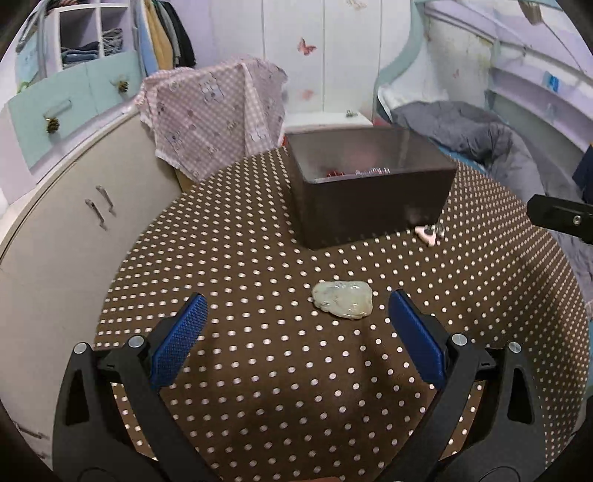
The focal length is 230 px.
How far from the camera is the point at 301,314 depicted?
15.0 centimetres

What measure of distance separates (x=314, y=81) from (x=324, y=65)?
5.49 inches

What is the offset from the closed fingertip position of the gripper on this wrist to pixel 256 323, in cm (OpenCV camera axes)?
(-2.8, 3.0, 1.5)

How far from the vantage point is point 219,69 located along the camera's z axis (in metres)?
0.671

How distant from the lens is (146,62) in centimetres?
66.8

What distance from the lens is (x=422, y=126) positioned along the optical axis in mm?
1043

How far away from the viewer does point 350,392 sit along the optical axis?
10.8 cm

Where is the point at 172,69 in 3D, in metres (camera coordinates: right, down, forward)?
(-0.613, -0.780, 0.793)

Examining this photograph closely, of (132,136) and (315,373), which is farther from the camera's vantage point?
(132,136)

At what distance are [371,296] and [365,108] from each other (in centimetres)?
166.5

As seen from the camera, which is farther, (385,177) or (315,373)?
(385,177)

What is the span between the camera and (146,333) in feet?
0.442

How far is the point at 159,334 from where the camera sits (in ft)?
0.230

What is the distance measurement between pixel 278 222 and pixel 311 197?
0.239 ft

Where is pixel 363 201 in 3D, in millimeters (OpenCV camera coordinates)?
(47, -20, 160)

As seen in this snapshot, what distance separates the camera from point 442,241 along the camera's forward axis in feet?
0.612

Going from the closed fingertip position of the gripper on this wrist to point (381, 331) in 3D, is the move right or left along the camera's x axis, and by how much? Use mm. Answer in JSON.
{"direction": "right", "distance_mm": 57}

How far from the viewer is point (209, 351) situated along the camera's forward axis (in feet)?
0.425

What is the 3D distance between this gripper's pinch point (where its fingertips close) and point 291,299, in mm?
32

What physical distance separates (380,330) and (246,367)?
3.58 inches

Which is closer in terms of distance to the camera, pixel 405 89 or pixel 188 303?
pixel 188 303

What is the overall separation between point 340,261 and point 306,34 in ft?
5.125

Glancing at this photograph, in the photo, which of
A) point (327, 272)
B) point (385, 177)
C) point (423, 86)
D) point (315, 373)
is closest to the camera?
point (315, 373)

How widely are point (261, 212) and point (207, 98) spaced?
30.56 inches

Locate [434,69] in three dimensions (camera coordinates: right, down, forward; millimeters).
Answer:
(1031, -1206, 1180)

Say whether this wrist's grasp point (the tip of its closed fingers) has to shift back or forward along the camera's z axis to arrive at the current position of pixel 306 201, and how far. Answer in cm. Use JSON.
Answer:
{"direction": "forward", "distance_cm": 2.6}

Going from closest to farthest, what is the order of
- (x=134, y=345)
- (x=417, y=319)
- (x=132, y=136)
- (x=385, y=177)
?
(x=134, y=345) < (x=417, y=319) < (x=385, y=177) < (x=132, y=136)
